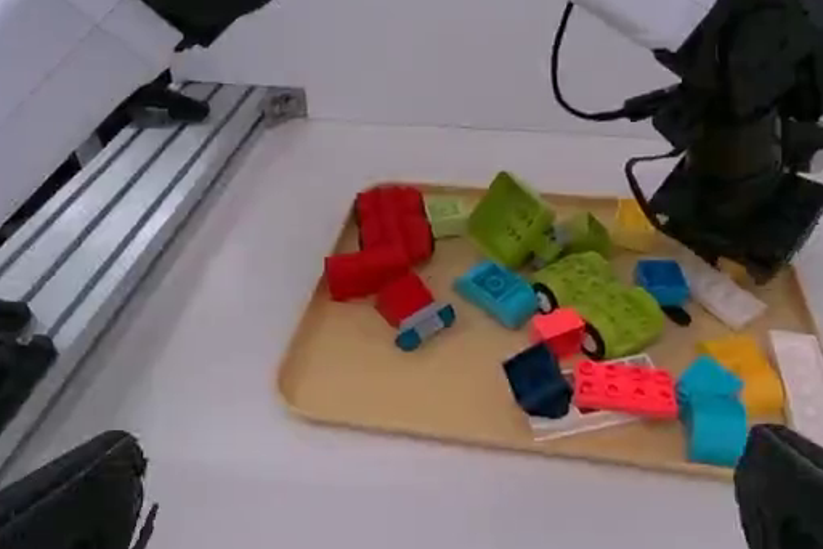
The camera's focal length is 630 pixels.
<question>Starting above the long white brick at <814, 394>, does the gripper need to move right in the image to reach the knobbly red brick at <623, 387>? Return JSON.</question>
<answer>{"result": "no"}</answer>
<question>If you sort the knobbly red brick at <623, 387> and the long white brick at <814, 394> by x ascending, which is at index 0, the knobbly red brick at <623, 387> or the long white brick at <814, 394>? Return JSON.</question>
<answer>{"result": "the knobbly red brick"}</answer>
